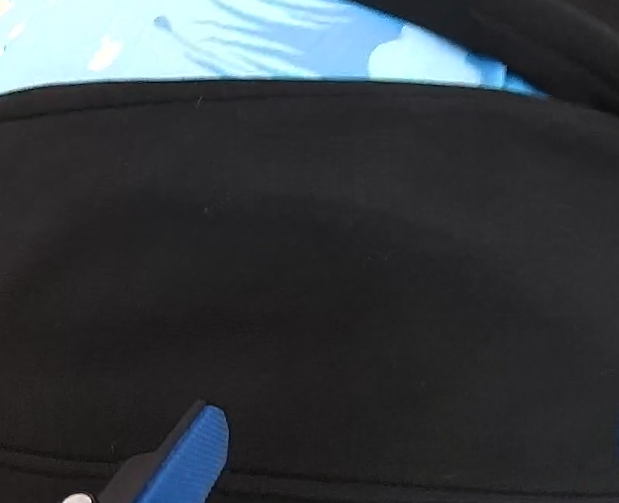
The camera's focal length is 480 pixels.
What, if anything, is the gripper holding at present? The gripper does not appear to be holding anything.
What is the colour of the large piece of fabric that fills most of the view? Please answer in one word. Black
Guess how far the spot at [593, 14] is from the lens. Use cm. About 28.8 cm.
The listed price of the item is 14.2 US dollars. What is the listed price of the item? 14.2 US dollars
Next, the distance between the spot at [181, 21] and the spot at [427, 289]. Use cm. About 20.4 cm.
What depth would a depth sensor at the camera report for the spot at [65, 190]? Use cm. About 18.1 cm.
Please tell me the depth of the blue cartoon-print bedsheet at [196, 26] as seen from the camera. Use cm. About 24.4 cm.
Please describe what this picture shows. The picture shows a large piece of dark fabric lying over a light blue patterned surface, with part of a gripper finger bearing a ribbed pad visible at the lower edge.
